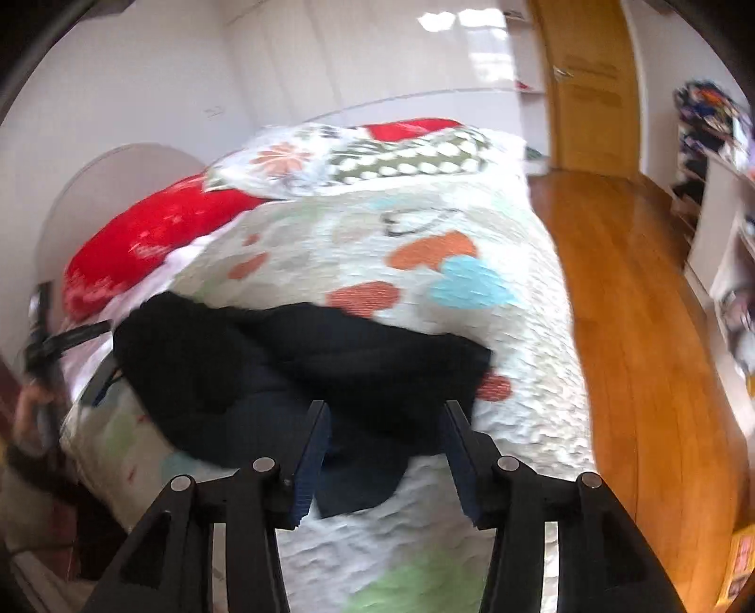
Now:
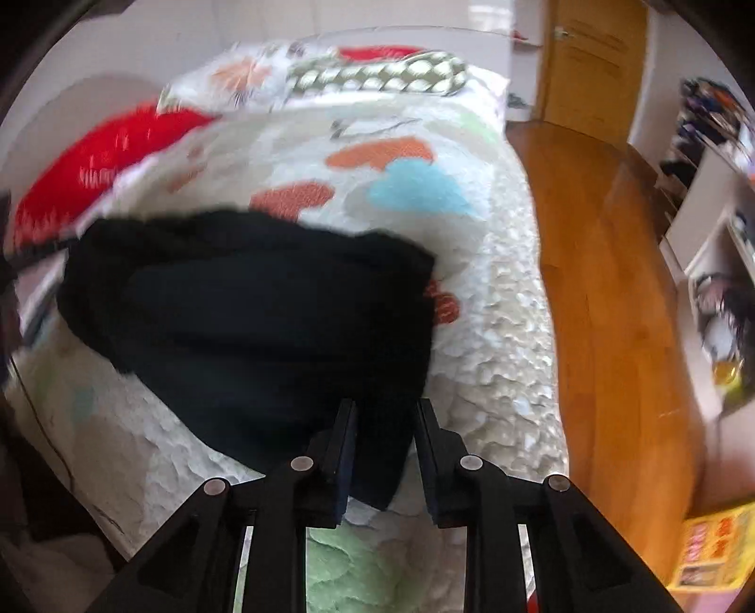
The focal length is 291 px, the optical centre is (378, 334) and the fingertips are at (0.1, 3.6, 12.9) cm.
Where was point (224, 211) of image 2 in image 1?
[300, 305]
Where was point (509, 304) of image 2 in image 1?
[549, 377]
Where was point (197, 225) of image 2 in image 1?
[272, 317]
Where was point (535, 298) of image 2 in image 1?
[569, 366]
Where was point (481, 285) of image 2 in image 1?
[526, 365]
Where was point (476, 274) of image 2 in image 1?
[522, 357]
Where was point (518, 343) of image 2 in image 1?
[558, 407]
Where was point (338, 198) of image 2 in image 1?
[404, 300]
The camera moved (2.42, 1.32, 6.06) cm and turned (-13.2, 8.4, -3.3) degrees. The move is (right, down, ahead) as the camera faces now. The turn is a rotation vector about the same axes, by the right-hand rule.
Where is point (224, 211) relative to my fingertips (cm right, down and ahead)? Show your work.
Match in image 1: (300, 305)
Lens distortion: too large to triangulate
Estimated depth ≈ 24.4 cm
Right of the camera ≈ -15.5 cm
Down from the camera ≈ -12.4 cm
From the fingertips = (right, down, depth) - fingertips = (-15.5, -12.4, 24.4) - (0.1, 3.6, 12.9) = (-15.6, -16.0, 11.5) cm
Would the fingertips close on that exact spot? no
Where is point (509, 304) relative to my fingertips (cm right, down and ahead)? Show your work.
Match in image 1: (549, 377)
Lens distortion: too large to triangulate
Estimated depth ≈ 20.2 cm
Right of the camera ≈ 9.8 cm
Down from the camera ≈ -2.2 cm
From the fingertips = (right, down, depth) - fingertips = (9.8, -2.2, 20.2) - (0.1, 3.6, 12.9) = (9.7, -5.8, 7.3) cm
Would the fingertips close on that exact spot? no
